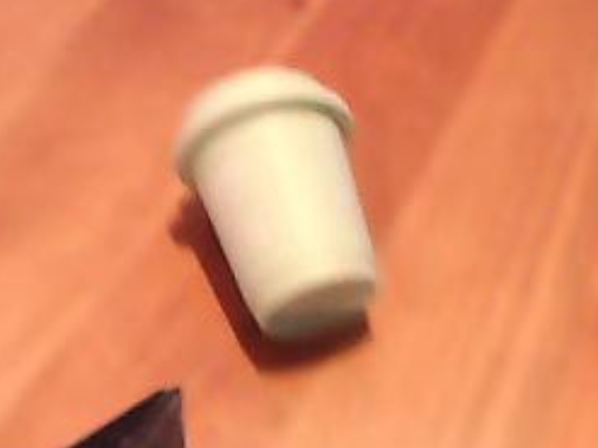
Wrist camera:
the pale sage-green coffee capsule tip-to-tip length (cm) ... 5
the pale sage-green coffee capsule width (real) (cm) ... 3
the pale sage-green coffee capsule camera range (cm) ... 20
